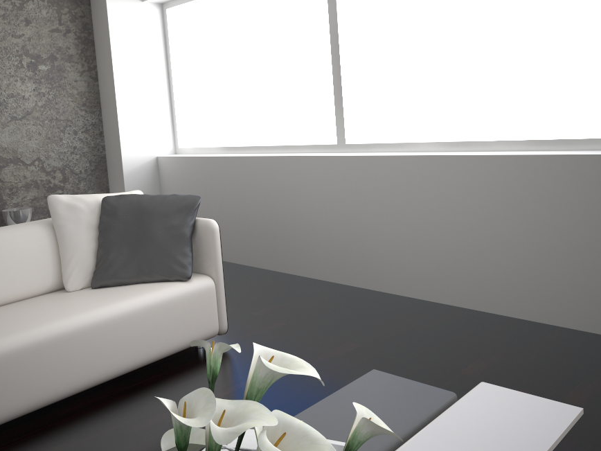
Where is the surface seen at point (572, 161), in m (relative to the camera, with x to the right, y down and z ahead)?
(1.31, -0.31, 2.95)

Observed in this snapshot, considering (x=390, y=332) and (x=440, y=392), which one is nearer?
(x=440, y=392)

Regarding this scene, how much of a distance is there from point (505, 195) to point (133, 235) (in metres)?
1.94

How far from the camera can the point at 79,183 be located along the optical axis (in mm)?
5310

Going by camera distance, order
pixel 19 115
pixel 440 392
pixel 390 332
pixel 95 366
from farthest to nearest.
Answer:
pixel 19 115
pixel 390 332
pixel 95 366
pixel 440 392

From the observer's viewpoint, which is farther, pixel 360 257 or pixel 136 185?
pixel 136 185

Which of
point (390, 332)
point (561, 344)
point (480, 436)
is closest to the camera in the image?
point (480, 436)

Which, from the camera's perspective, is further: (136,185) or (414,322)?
(136,185)

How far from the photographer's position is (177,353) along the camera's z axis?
10.3ft

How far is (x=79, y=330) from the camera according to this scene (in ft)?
8.47

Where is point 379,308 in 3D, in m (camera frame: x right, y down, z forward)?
(0.46, 0.48, 3.63)

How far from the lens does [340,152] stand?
167 inches

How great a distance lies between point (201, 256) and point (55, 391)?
3.14 ft

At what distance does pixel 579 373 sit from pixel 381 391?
118cm

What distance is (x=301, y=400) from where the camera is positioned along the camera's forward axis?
8.42 ft

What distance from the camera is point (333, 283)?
422 cm

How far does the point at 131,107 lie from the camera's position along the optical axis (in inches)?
208

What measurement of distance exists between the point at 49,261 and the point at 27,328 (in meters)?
0.64

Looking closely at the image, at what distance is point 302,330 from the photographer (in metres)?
3.37

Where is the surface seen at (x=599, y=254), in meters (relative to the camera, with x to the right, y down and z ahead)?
(1.42, 0.13, 2.96)

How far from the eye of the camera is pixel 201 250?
124 inches

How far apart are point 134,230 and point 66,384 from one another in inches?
33.5

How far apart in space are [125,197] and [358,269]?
1.61m
